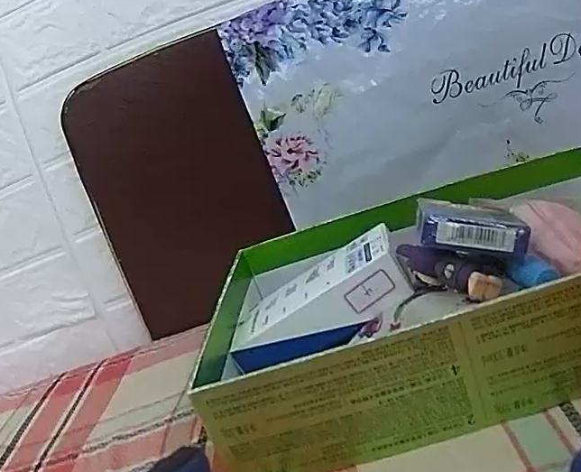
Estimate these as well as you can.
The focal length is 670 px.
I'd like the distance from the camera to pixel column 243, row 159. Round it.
24 inches
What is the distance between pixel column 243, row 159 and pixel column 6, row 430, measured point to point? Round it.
13 inches
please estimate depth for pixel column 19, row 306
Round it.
26 inches
